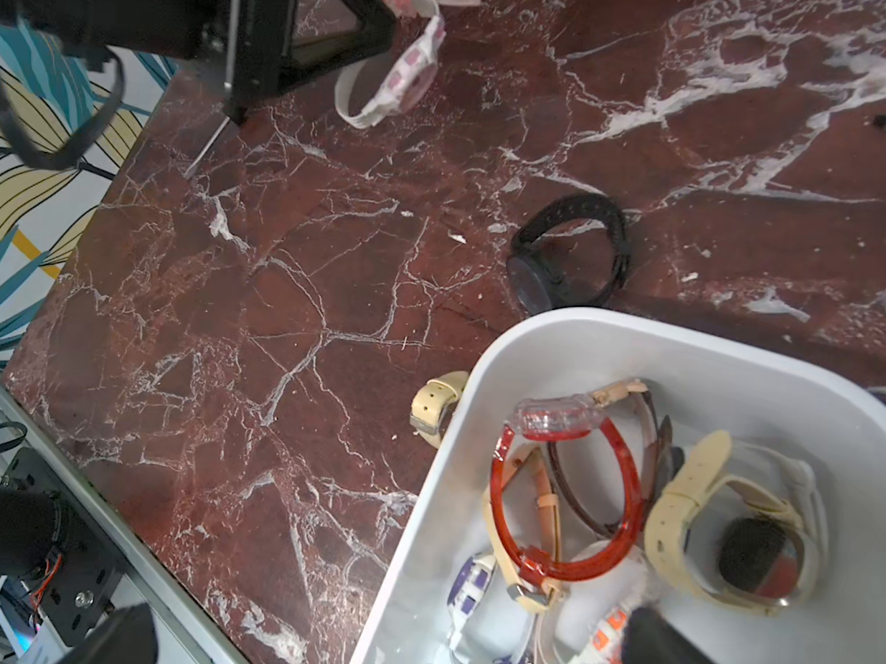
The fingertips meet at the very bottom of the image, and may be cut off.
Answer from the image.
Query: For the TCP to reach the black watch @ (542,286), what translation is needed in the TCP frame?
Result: 8.6 centimetres to the right, 0.2 centimetres up and 18.7 centimetres forward
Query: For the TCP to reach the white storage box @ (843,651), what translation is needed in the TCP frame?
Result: 18.1 centimetres to the right, 9.4 centimetres down and 6.0 centimetres forward
